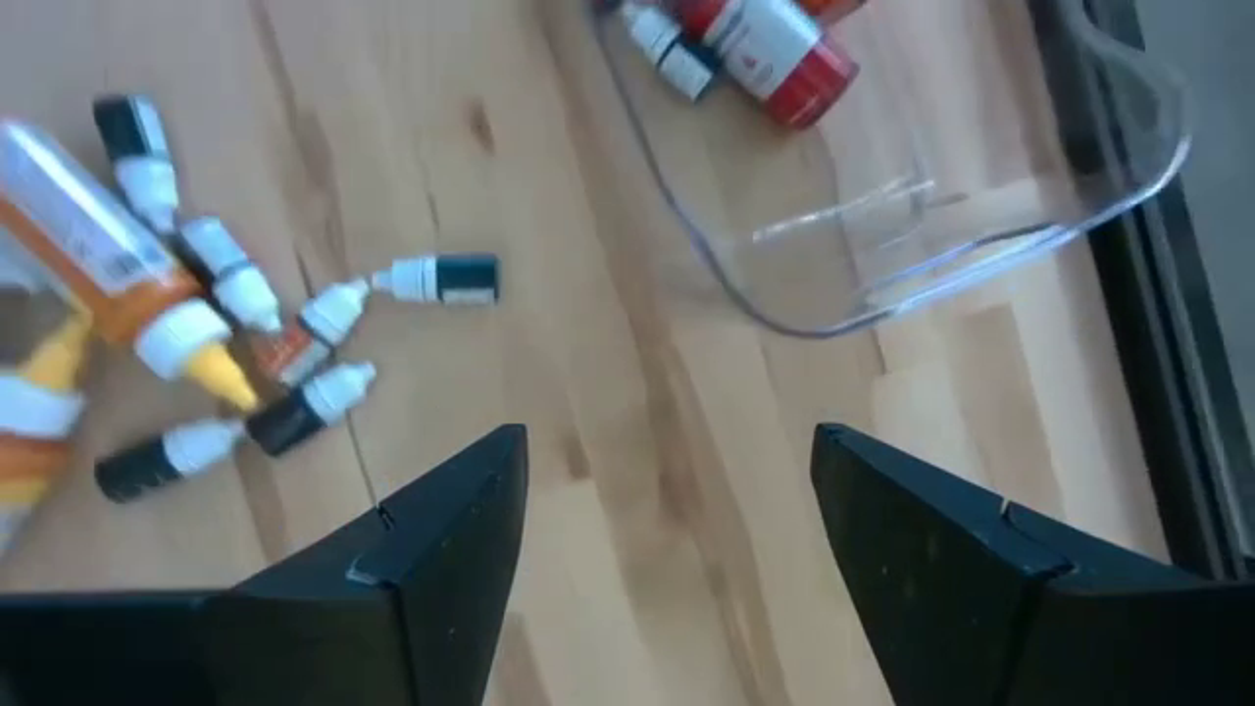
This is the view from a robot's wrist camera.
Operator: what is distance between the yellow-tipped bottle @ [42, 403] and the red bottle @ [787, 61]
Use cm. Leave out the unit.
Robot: 29.8
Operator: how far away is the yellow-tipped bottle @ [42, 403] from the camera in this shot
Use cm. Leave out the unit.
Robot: 21.3
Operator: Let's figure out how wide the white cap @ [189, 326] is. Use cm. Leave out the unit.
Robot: 1.6
